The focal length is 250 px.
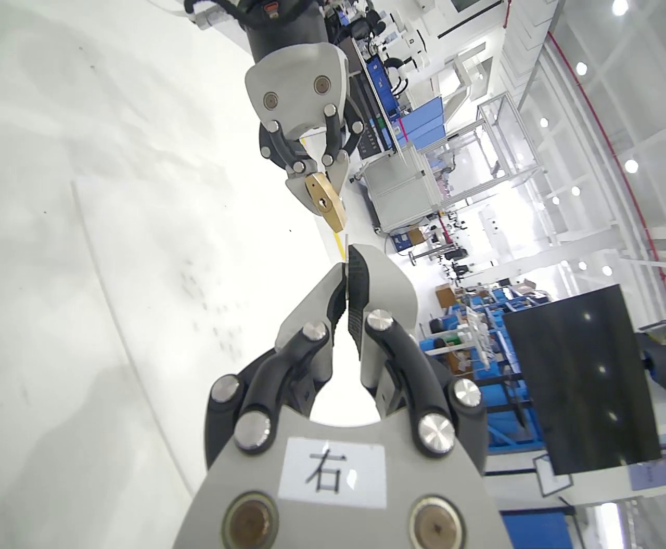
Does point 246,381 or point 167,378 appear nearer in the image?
point 246,381

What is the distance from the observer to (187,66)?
35.0cm

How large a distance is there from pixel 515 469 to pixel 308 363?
11.404 feet

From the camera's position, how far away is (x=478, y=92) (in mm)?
5138

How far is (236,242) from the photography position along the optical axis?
0.330m

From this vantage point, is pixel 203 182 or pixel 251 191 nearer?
pixel 203 182

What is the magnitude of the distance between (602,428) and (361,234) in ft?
8.240

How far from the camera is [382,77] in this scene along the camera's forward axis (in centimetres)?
259.1

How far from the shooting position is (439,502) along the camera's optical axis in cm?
4.7

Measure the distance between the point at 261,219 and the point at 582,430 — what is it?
253.7 cm

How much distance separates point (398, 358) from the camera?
0.075m

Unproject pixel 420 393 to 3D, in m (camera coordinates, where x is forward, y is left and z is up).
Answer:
(0.066, -0.022, -0.035)

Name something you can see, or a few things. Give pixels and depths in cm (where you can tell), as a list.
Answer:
- thin flat metal key [347, 251]
- silvery shackle [326, 200]: 17.9 cm

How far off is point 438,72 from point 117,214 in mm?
6788

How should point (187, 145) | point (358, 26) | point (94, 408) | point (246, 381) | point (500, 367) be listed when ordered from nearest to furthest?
point (246, 381)
point (94, 408)
point (187, 145)
point (500, 367)
point (358, 26)

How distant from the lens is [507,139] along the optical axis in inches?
109.49

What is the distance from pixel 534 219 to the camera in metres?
4.907

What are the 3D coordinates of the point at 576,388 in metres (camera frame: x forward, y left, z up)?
(1.596, -1.607, -0.846)
